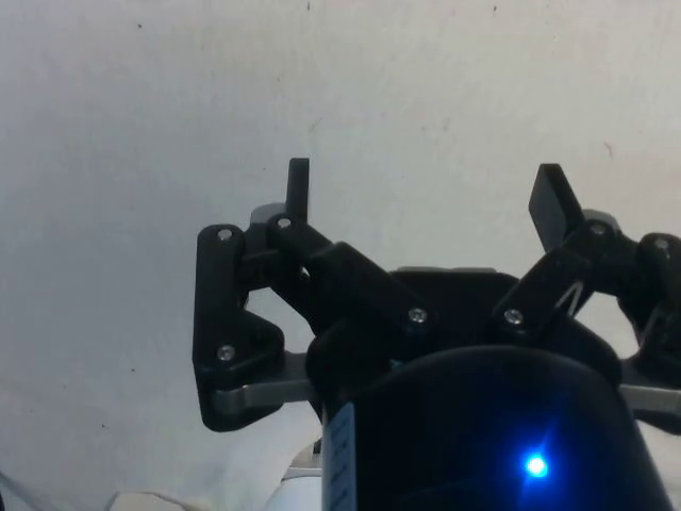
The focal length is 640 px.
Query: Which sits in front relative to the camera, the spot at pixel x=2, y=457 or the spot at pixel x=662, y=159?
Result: the spot at pixel x=662, y=159
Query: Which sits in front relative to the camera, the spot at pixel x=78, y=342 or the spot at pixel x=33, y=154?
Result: the spot at pixel x=33, y=154
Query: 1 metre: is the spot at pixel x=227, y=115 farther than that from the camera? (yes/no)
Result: no
